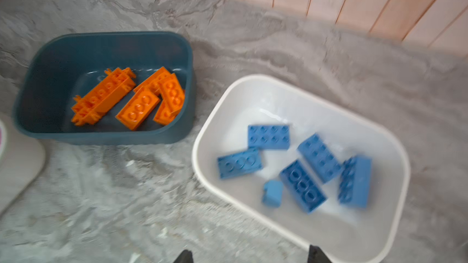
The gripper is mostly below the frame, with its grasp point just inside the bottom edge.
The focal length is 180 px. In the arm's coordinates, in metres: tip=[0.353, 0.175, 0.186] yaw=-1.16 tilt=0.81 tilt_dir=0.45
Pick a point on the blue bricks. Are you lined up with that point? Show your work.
Blue bricks: at (269, 136)
Spot straight below the gripper: (250, 236)
Error right in the picture ≈ 0.029 m
Error up in the picture ≈ 0.131 m
Picture right, in the arm's axes = (cos(yaw), sin(yaw)) = (cos(-1.16), sin(-1.16)) = (0.399, -0.917)
Picture up, in the arm's axes = (-sin(yaw), cos(yaw)) = (0.917, 0.399)
Move = error right × picture right + error up × picture up = 0.029 × (0.399, -0.917) + 0.131 × (0.917, 0.399) = (0.132, 0.026) m
Target = tip + move = (0.353, 0.175) + (0.132, 0.026) = (0.485, 0.201) m
Length of the move = √(0.132² + 0.026²) = 0.135 m
Lined up (within 0.02 m)? 0.135 ≥ 0.02, so no
